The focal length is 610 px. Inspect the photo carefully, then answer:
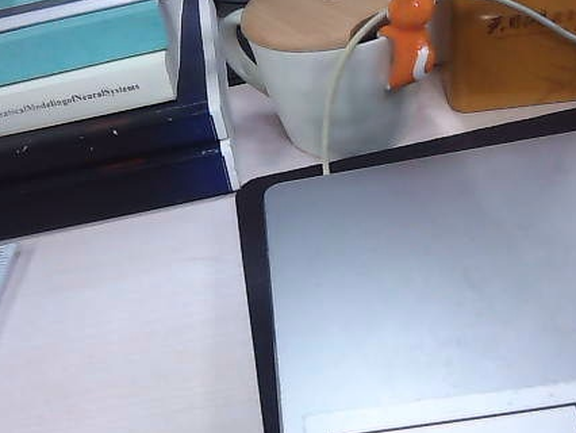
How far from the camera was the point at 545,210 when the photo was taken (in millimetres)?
263

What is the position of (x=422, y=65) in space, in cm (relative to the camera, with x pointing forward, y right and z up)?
(30.4, 6.6, 7.4)

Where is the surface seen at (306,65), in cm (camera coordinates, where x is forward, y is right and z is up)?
(31.4, 0.9, 7.7)

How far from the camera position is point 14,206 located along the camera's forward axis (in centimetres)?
33.8

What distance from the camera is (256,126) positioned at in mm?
407

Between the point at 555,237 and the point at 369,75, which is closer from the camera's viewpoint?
the point at 555,237

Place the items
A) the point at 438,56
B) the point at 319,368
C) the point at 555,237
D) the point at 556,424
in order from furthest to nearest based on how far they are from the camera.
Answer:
1. the point at 438,56
2. the point at 555,237
3. the point at 319,368
4. the point at 556,424

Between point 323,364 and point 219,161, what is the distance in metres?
0.156

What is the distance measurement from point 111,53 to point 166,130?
0.175ft

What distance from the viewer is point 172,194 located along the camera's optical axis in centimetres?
34.6

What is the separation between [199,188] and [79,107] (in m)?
0.081

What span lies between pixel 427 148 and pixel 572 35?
3.77 inches

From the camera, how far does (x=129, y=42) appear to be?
0.338 m

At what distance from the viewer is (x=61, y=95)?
339mm

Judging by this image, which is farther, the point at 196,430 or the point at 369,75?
the point at 369,75

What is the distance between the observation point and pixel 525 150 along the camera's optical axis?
29.6cm

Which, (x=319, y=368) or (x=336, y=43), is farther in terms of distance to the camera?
(x=336, y=43)

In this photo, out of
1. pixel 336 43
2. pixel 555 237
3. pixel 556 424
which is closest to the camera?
pixel 556 424

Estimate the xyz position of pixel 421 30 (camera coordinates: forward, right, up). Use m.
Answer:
(0.296, 0.063, 0.088)

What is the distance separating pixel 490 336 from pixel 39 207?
24.8 centimetres

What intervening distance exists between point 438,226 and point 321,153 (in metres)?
0.109

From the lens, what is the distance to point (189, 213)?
343 millimetres

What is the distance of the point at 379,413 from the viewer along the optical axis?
0.200 metres
